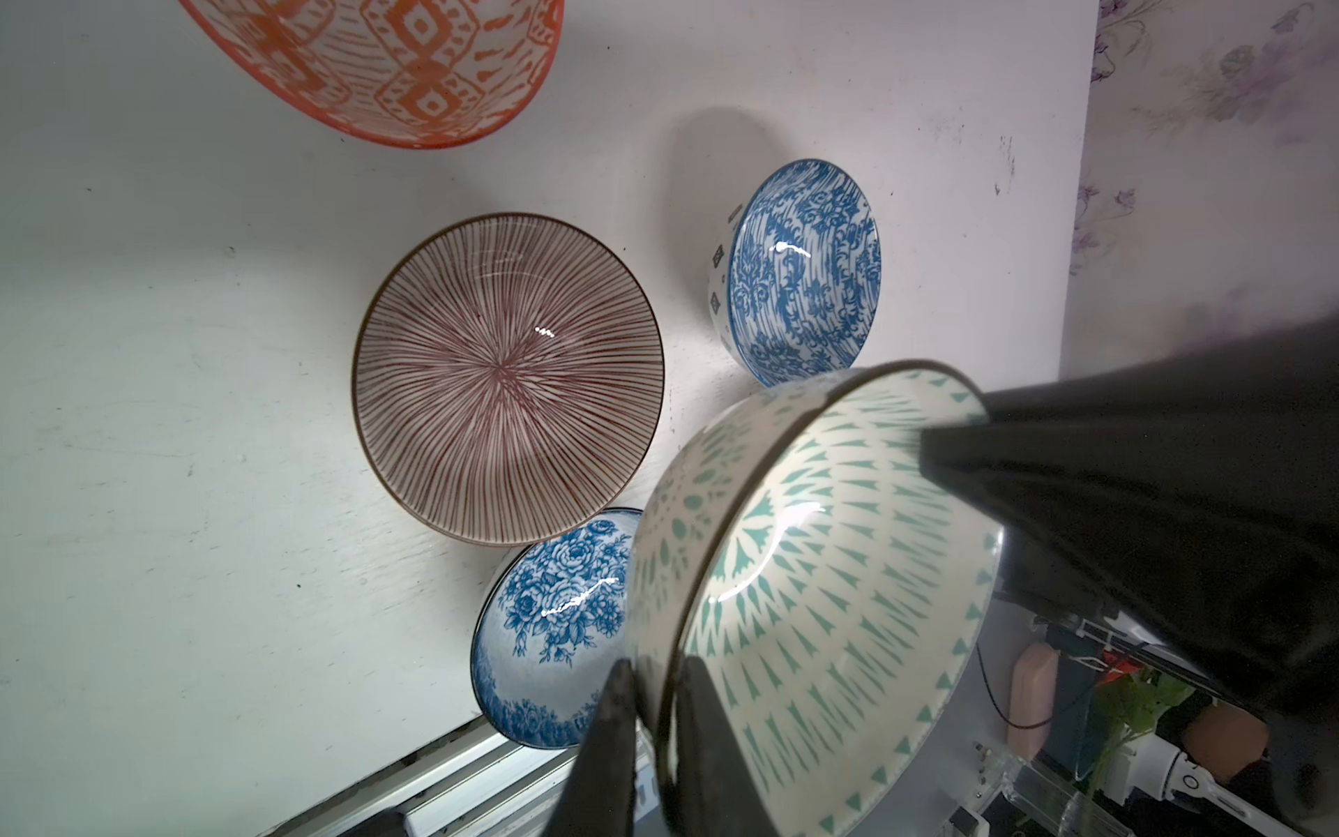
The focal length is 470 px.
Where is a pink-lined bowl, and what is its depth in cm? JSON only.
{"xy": [507, 376], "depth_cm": 21.3}
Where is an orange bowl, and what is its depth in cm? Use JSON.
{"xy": [405, 66], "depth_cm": 18.7}
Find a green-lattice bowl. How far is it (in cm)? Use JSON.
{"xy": [833, 579], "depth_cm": 15.7}
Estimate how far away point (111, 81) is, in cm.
15.7
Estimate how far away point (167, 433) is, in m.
0.180
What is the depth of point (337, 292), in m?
0.199
